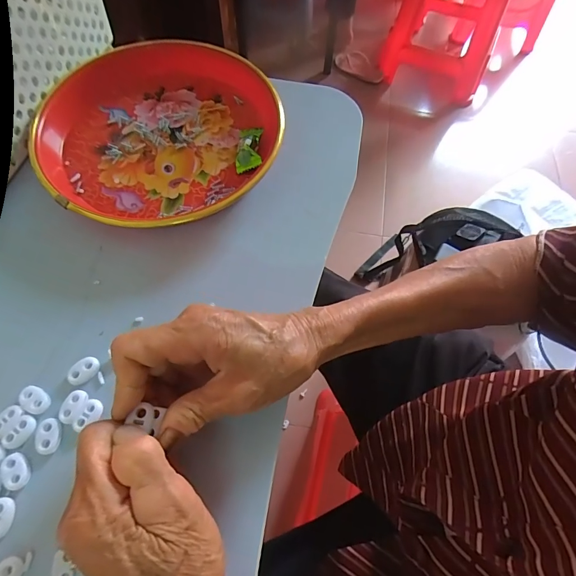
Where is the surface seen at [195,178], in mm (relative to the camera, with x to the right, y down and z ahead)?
(-85, -100, 336)

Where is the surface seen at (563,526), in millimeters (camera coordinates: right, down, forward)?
(148, 128, 197)

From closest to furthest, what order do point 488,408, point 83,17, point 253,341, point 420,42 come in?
point 253,341, point 488,408, point 83,17, point 420,42

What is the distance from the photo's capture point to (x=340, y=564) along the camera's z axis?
346 mm

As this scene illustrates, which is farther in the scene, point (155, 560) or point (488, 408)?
point (488, 408)

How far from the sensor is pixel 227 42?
5.570 feet

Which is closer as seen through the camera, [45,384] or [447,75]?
[45,384]

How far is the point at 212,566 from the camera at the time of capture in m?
0.173

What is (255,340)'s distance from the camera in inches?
8.33

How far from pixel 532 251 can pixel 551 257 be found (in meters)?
0.013

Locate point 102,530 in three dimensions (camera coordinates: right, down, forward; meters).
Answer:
(-0.081, 0.106, 0.161)

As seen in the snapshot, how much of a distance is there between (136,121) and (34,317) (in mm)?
207

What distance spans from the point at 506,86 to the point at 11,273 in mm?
2158

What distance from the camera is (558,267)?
0.272 meters

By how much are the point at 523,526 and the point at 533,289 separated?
164mm

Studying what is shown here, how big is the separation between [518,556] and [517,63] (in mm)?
2170

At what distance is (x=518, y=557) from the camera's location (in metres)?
0.212

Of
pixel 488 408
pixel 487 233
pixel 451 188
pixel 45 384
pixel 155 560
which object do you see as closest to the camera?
pixel 155 560

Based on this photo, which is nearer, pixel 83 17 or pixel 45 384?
pixel 45 384

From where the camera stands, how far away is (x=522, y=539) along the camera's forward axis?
8.59 inches

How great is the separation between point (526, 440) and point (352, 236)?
94.7 cm

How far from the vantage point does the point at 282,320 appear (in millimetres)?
231

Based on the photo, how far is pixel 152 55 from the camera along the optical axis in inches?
14.32
